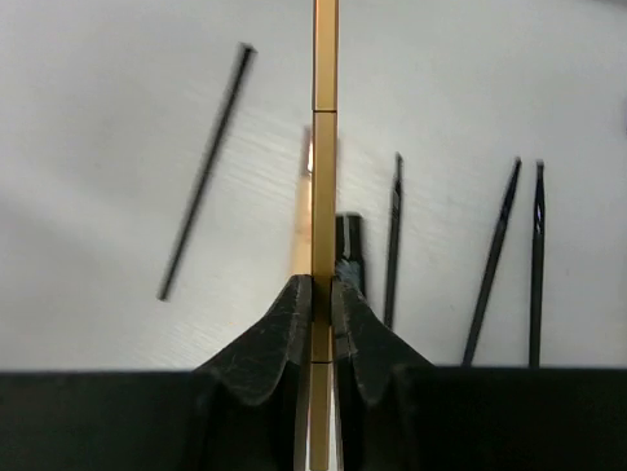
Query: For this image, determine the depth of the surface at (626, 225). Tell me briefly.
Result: The surface at (626, 225) lies at roughly 26.1 cm from the camera.
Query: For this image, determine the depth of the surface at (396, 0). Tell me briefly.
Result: The surface at (396, 0) lies at roughly 29.4 cm from the camera.
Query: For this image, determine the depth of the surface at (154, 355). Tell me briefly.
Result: The surface at (154, 355) lies at roughly 30.5 cm from the camera.
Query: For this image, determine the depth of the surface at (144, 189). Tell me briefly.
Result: The surface at (144, 189) lies at roughly 31.5 cm from the camera.
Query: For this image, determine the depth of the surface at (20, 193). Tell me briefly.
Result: The surface at (20, 193) lies at roughly 33.2 cm from the camera.
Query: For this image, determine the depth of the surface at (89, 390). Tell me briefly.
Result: The surface at (89, 390) lies at roughly 3.4 cm from the camera.
